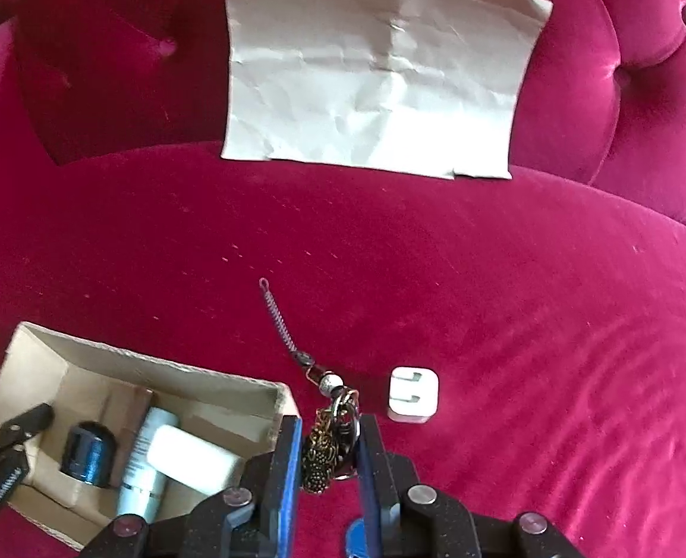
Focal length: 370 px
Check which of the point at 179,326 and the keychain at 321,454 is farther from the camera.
The point at 179,326
